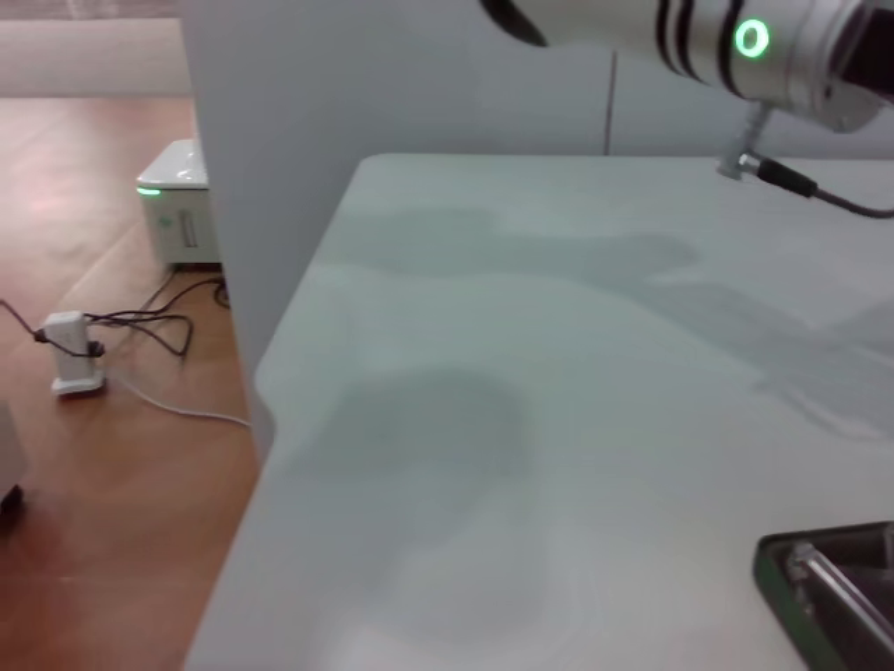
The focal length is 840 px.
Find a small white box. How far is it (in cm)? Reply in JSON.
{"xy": [172, 188], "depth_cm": 210.6}
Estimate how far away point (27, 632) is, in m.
1.250
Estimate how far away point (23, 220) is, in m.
2.511
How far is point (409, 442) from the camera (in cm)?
40.1
